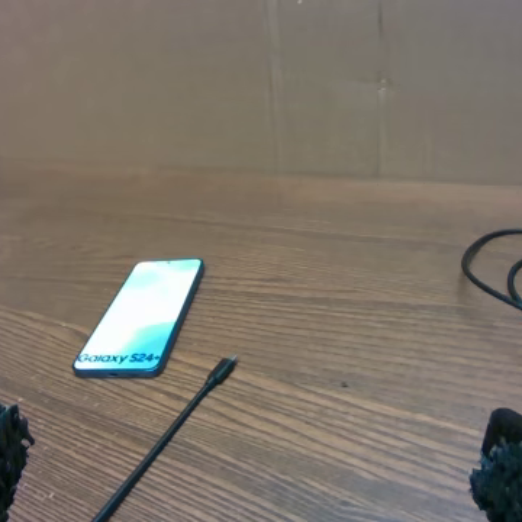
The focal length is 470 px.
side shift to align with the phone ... left by 10.6 cm
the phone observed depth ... 38.1 cm
